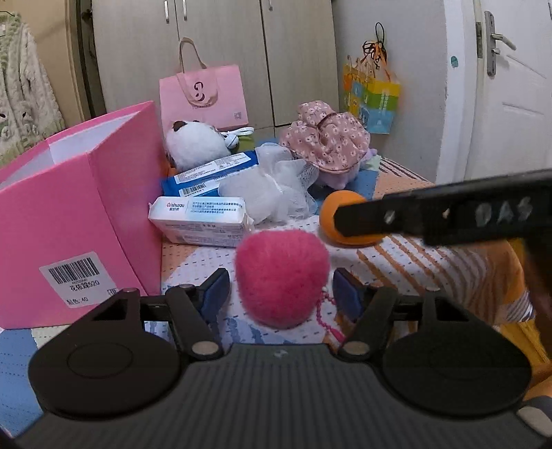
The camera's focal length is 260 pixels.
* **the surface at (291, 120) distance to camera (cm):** 110
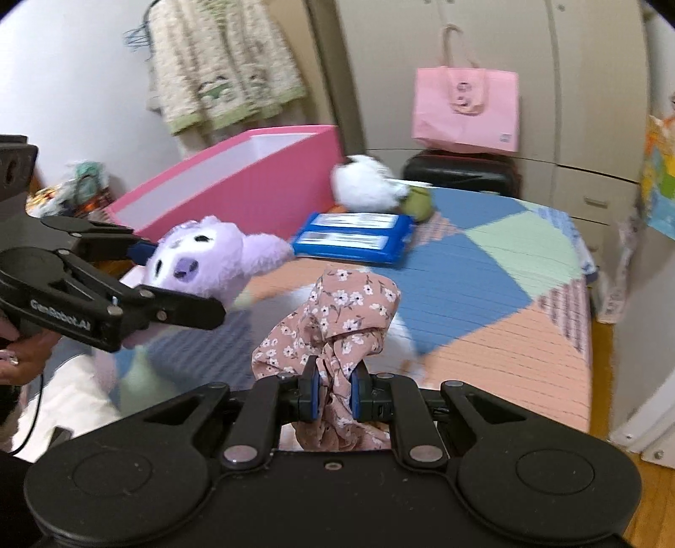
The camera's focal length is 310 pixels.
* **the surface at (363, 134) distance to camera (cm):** 112
